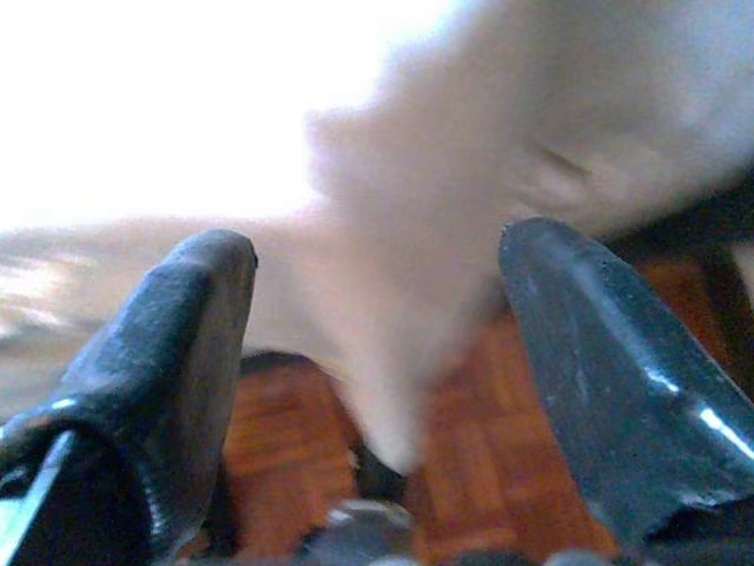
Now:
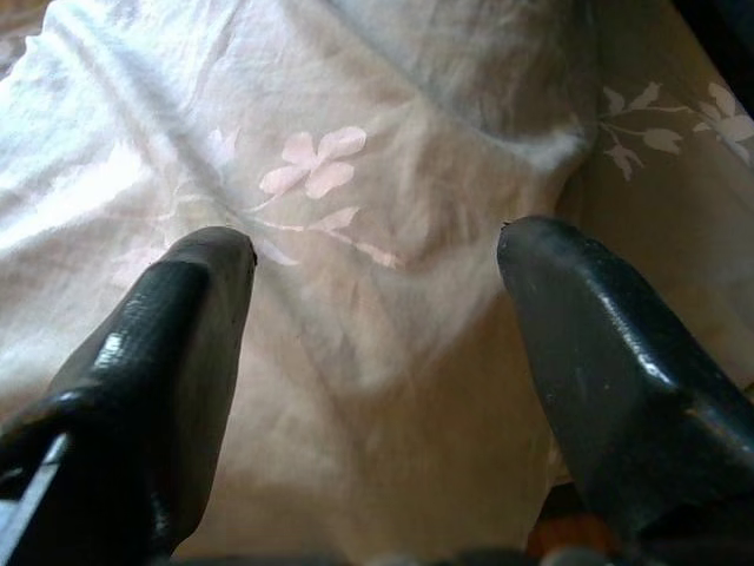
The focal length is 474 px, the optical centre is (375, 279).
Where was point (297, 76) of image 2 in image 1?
out of view
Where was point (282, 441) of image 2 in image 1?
hidden
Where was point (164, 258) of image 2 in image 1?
on the gripper
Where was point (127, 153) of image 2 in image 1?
out of view
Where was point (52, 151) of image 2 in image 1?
out of view
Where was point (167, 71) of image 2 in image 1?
out of view
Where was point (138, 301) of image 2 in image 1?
on the gripper
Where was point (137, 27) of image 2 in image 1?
out of view
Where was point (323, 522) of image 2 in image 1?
hidden
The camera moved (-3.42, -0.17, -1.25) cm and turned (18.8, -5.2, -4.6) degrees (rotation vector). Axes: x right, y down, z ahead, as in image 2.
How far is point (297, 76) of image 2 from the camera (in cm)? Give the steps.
In image 1: out of view, so can't triangulate
Estimated depth ≈ 20.6 cm
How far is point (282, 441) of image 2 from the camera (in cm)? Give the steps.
In image 1: hidden, so can't triangulate
Estimated depth ≈ 14.8 cm
